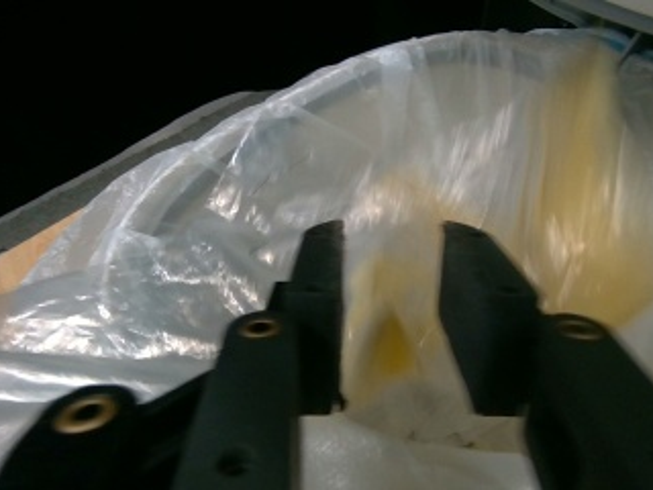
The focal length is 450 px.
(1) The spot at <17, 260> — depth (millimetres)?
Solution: 492mm from the camera.
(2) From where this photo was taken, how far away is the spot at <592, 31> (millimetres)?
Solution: The depth is 167mm.
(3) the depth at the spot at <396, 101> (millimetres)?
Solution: The camera is 191mm from the spot at <396, 101>.
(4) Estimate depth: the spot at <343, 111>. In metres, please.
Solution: Roughly 0.189m.
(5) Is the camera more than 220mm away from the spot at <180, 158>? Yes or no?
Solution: No.
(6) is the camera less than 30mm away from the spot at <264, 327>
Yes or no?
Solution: No.
